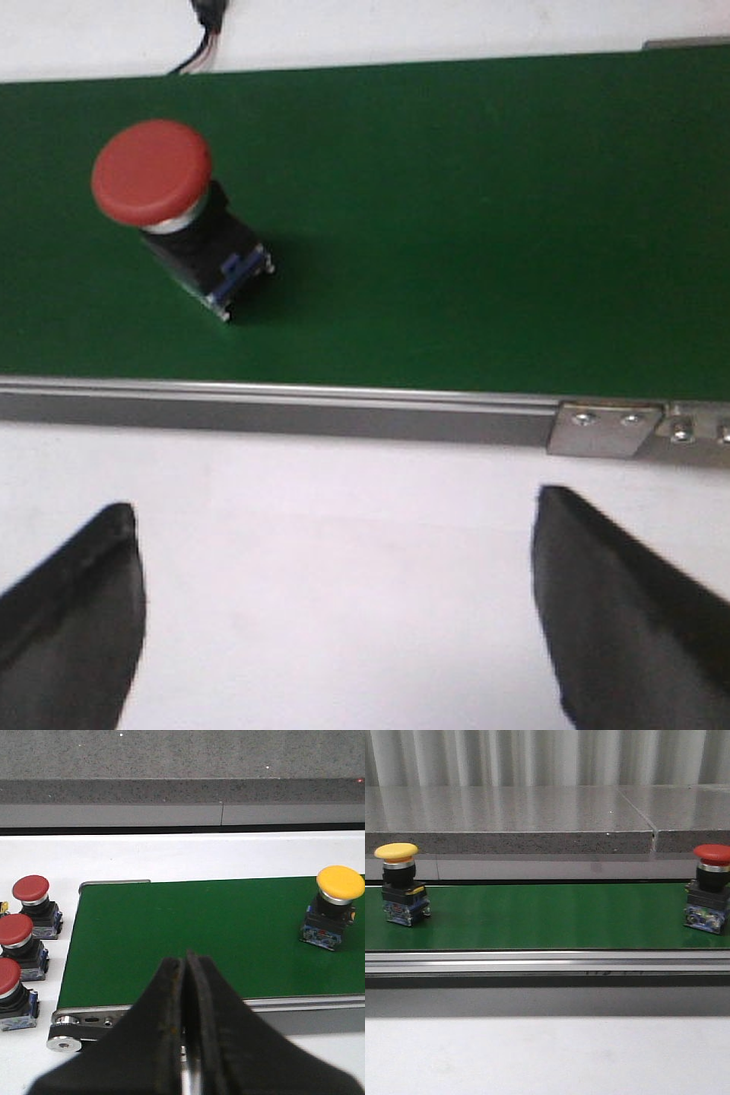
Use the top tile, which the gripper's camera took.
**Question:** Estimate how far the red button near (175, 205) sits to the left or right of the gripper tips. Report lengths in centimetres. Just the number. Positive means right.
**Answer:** -4.7

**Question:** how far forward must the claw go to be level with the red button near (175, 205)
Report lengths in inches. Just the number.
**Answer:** 4.6

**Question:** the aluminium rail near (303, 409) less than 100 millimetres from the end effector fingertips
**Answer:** no

